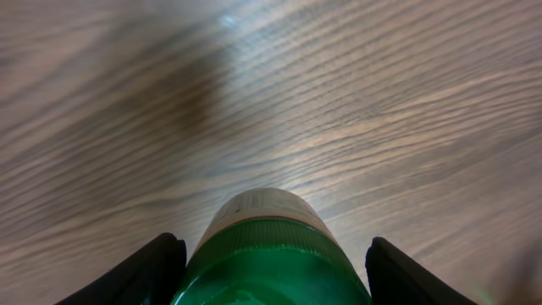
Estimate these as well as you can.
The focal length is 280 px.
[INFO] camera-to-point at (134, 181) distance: 8 in
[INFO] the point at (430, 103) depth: 10 in
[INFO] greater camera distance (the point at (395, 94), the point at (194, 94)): the point at (395, 94)
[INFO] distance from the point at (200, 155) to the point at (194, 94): 2 in
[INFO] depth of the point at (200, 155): 8 in
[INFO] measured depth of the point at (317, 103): 9 in
